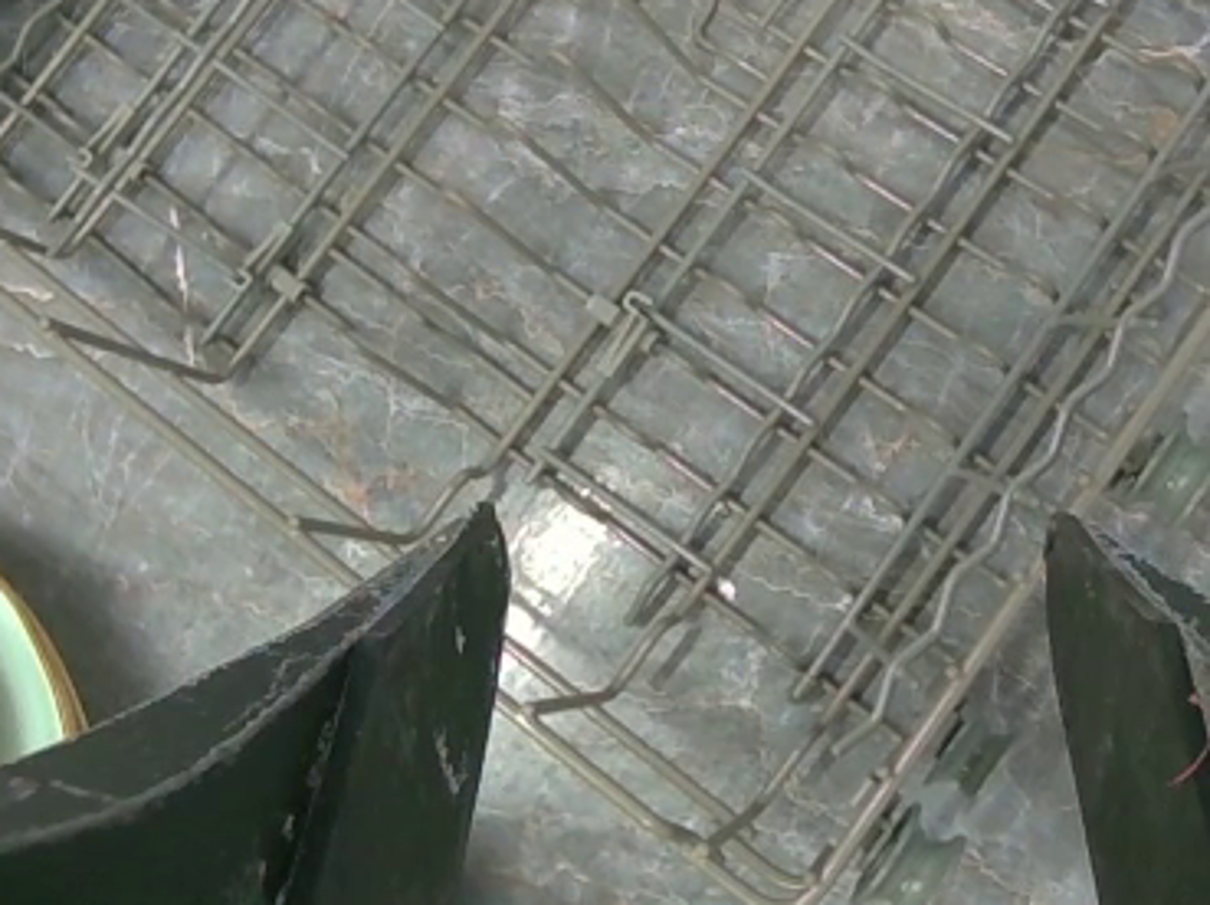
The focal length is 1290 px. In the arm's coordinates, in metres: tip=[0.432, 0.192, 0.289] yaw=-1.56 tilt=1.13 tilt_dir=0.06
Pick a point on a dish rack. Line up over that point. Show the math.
Dish rack: pixel (690, 73)
Going straight down, the gripper lands at: (880, 654)
Offset right in the picture ≈ -0.063 m
Offset up in the picture ≈ 0.205 m
Picture right, in the arm's axes = (cos(yaw), sin(yaw)) = (cos(-1.56), sin(-1.56)) = (0.011, -1.000)
Picture up, in the arm's axes = (-sin(yaw), cos(yaw)) = (1.000, 0.011)
Move = offset right * picture right + offset up * picture up = -0.063 * (0.011, -1.000) + 0.205 * (1.000, 0.011) = (0.204, 0.065) m
Target = tip + move = (0.432, 0.192) + (0.204, 0.065) = (0.636, 0.257) m
Distance to move = sqrt(0.204^2 + 0.065^2) = 0.214 m
Lined up to begin with (within 0.02 m)? 0.214 >= 0.02, so no
